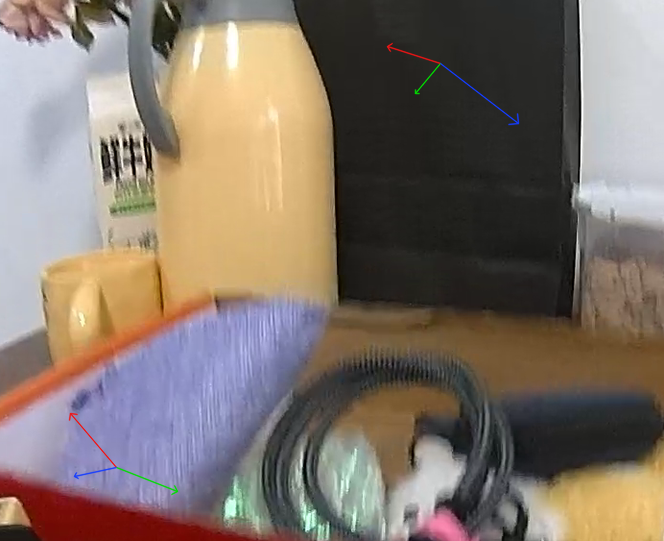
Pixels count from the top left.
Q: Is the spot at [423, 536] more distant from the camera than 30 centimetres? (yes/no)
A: No.
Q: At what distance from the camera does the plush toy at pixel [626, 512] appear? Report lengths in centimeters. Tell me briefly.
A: I'd say 20.9 centimetres.
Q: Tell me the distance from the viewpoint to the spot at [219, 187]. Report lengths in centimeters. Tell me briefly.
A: Depth: 50.5 centimetres.
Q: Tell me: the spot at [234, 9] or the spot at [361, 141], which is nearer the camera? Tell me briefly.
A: The closer one is the spot at [234, 9].
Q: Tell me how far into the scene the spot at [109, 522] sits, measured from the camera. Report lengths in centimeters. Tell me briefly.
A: Close to 20.6 centimetres.
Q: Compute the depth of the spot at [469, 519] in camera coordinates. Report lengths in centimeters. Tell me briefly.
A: It's 21.2 centimetres away.
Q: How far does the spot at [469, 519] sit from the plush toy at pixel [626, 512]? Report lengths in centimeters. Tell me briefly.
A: About 5.3 centimetres apart.
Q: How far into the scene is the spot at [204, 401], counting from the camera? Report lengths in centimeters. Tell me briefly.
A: Its depth is about 24.3 centimetres.
